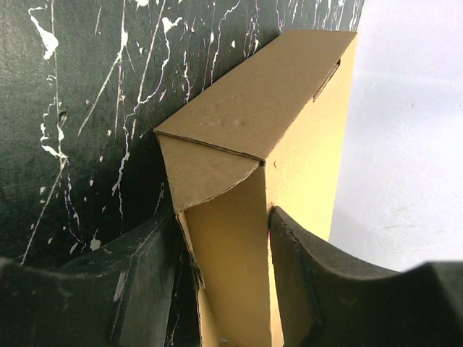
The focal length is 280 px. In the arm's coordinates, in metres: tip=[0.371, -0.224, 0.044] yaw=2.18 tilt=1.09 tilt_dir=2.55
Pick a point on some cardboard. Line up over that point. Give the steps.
Cardboard: pixel (255, 144)
Spot straight below the gripper: (169, 192)
Offset right in the picture ≈ -0.001 m
Offset up in the picture ≈ 0.042 m
Picture right, in the arm's axes = (cos(yaw), sin(yaw)) = (cos(2.18), sin(2.18)) = (-0.572, 0.820)
Picture up, in the arm's axes = (-sin(yaw), cos(yaw)) = (-0.820, -0.572)
Move = offset right × picture right + offset up × picture up = -0.001 × (-0.572, 0.820) + 0.042 × (-0.820, -0.572) = (-0.034, -0.025) m
New position = tip + move = (0.371, -0.224) + (-0.034, -0.025) = (0.337, -0.249) m
Distance to move = √((-0.034)² + (-0.025)²) = 0.042 m
Already lined up (within 0.02 m)? 0.042 ≥ 0.02, so no
